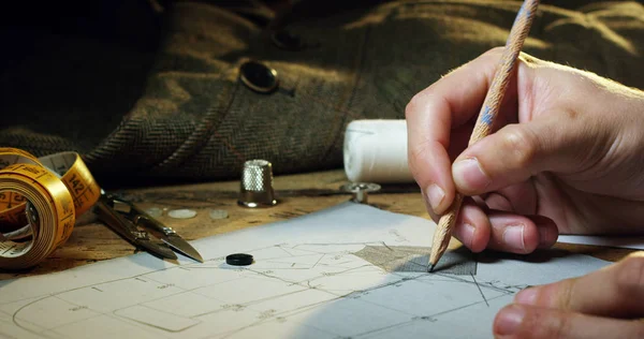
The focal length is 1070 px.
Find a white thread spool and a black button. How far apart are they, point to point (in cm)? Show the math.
White thread spool: pixel (377, 151), depth ≈ 58.2 cm
Black button: pixel (259, 76), depth ≈ 63.9 cm
Difference in the image plane ≈ 8.1 cm
Depth difference = 63.9 - 58.2 = 5.7 cm
Distance = sqrt(difference in the image plane^2 + depth difference^2) = sqrt(8.1^2 + 5.7^2) = 9.9 cm
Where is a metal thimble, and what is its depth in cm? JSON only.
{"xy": [257, 185], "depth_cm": 55.3}
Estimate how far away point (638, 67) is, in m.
0.683
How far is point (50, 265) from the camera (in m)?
0.452
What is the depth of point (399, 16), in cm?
71.2
